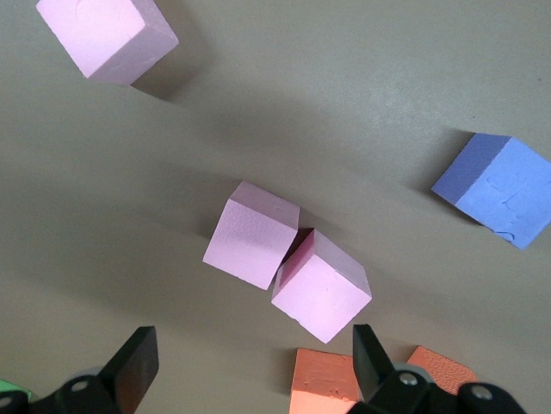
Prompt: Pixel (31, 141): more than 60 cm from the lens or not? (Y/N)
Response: N

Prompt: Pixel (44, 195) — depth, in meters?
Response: 0.348 m

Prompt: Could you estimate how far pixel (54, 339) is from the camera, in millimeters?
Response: 402 mm

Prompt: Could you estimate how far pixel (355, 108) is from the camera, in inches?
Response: 11.2 in

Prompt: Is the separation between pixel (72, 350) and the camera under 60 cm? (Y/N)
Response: Y

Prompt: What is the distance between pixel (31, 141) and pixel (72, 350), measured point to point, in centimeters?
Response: 25.1 cm

